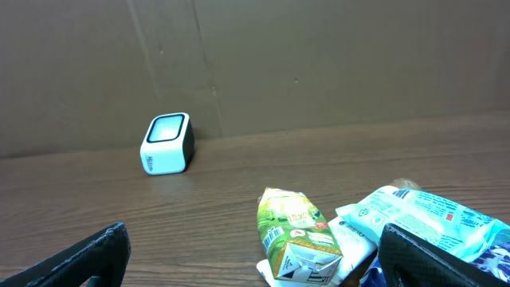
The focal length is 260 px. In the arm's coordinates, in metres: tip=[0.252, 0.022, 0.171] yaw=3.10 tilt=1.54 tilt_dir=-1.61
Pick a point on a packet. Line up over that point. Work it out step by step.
Packet: pixel (301, 249)
Going straight down, the gripper lands: below the image
Offset right in the image ≈ 0.025 m
Offset up in the image ≈ 0.094 m
Image right, in the arm's axes = (cos(yaw), sin(yaw)) = (cos(3.10), sin(3.10)) = (-0.999, 0.042)
Image up, in the arm's axes = (-sin(yaw), cos(yaw)) = (-0.042, -0.999)
Move = offset right × image right + offset up × image up = 0.025 × (-0.999, 0.042) + 0.094 × (-0.042, -0.999) = (-0.029, -0.093) m
Goal = tip + move = (0.252, 0.022) + (-0.029, -0.093) = (0.223, -0.071) m
Distance to move = √((-0.029)² + (-0.093)²) = 0.097 m
Already lined up (within 0.02 m)? 0.097 ≥ 0.02, so no
